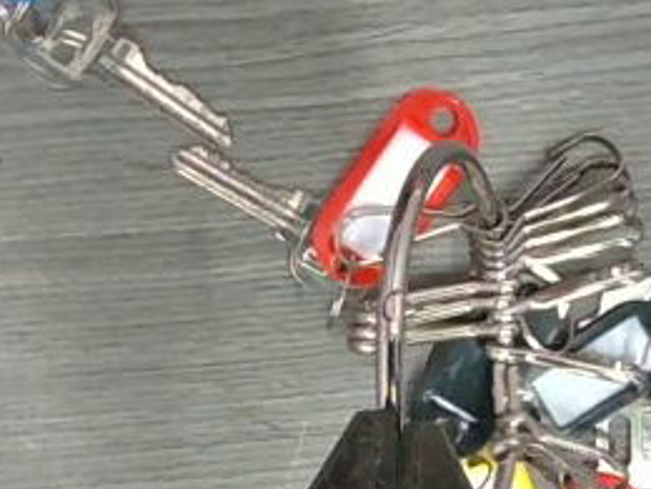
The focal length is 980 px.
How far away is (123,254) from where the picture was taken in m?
0.229

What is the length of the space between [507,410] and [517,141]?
62 mm

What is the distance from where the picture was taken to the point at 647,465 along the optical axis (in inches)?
9.23

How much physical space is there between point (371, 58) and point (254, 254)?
52mm

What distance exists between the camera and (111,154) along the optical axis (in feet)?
0.740

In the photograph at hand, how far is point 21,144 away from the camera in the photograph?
0.739 ft

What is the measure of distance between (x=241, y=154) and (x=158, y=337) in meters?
0.047

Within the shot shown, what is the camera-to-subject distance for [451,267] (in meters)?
0.230

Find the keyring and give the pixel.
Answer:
[396, 262]

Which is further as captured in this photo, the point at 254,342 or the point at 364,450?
the point at 254,342

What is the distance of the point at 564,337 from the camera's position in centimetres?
22.6

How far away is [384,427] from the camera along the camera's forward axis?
13.4 cm

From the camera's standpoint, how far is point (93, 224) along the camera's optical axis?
8.97 inches

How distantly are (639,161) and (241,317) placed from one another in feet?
0.328

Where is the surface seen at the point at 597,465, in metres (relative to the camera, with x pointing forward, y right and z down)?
(0.234, 0.067, 0.054)

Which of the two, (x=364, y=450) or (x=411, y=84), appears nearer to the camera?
(x=364, y=450)

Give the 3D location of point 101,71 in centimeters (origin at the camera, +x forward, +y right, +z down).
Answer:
(22.2, -4.8, -3.7)
